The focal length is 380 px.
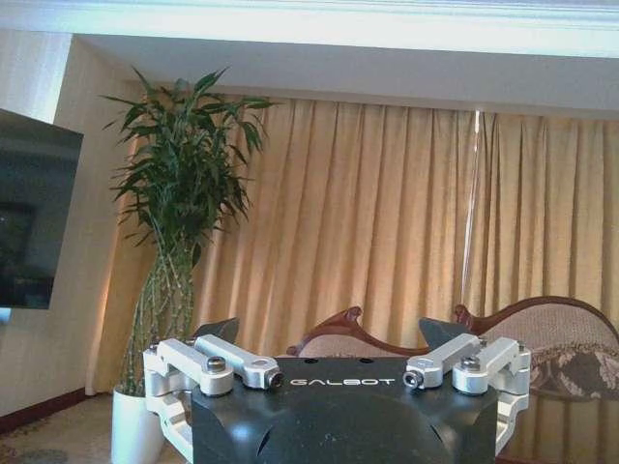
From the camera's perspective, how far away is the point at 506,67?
2066 mm

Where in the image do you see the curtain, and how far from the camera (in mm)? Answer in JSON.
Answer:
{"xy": [387, 214], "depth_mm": 2663}

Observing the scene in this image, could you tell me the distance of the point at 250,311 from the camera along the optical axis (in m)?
2.67

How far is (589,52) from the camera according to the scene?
1888 millimetres

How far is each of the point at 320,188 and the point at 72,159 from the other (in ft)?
5.02

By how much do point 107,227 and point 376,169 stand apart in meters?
1.96

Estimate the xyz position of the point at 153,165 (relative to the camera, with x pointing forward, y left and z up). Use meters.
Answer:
(2.000, 0.832, 0.373)

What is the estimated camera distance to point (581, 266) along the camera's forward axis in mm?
2511

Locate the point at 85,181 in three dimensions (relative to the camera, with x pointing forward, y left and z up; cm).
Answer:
(244.1, 145.6, 35.7)

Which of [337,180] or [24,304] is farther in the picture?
[337,180]

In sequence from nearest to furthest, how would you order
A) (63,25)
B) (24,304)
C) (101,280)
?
1. (24,304)
2. (63,25)
3. (101,280)

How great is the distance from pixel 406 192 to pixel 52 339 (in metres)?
2.48

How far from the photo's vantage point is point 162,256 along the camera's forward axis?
2.02 m

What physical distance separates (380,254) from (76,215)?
2.00m

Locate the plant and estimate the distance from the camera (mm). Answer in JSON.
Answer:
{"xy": [179, 193], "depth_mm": 2019}

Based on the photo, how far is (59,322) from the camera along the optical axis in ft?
7.75

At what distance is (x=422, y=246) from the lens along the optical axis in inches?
103.26

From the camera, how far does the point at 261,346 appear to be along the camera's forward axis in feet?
8.66

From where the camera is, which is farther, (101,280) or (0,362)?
(101,280)
